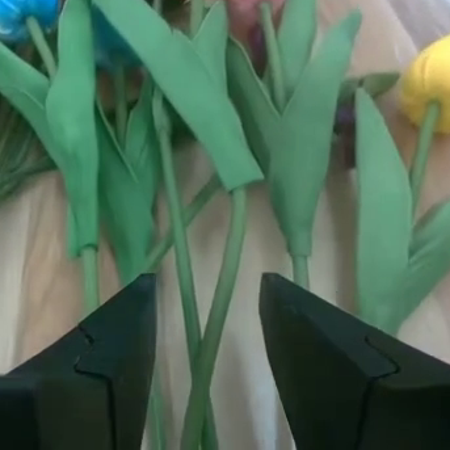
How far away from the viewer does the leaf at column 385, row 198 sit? Roughly 13.7 cm.
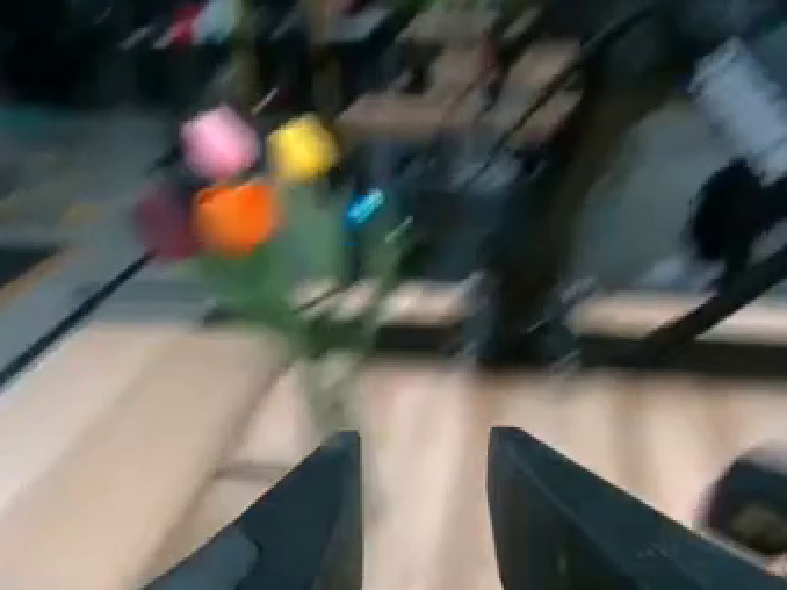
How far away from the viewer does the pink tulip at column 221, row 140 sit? Roughly 50.1 cm.
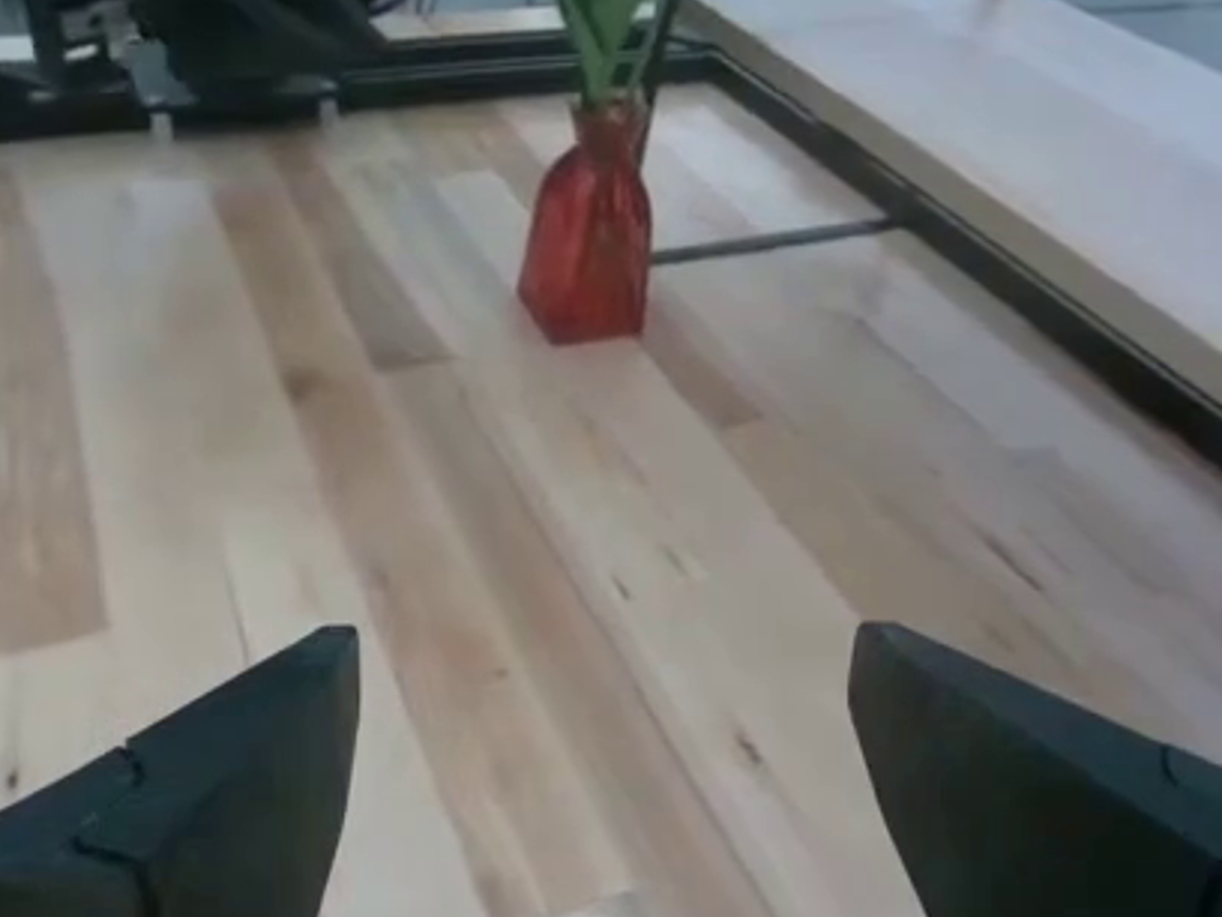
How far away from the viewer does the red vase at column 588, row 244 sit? Roughly 45.8 cm.
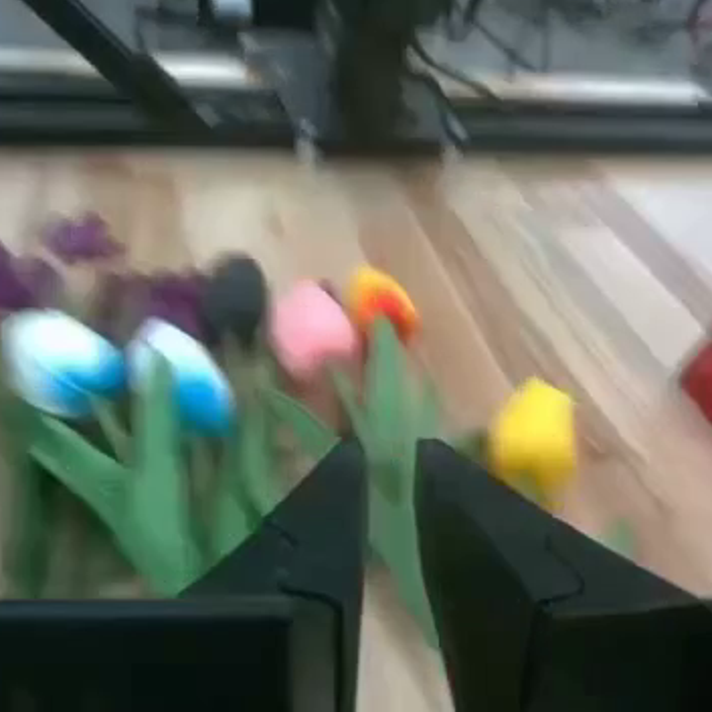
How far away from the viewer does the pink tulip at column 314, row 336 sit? Roughly 26.9 cm.
